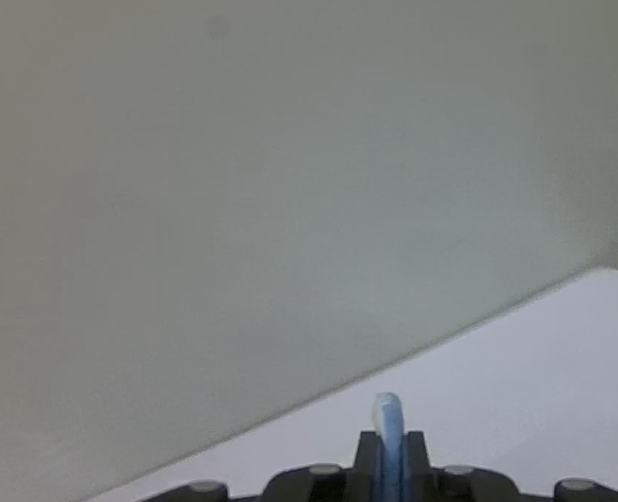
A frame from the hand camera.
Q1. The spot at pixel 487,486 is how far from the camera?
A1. Approx. 3.5 inches

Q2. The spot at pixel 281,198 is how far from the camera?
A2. Approx. 14.6 inches

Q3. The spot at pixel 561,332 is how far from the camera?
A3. Approx. 13.1 inches

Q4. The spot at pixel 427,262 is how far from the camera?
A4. Approx. 15.1 inches

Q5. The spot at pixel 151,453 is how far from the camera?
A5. Approx. 18.4 inches

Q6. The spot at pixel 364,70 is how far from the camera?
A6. Approx. 13.0 inches

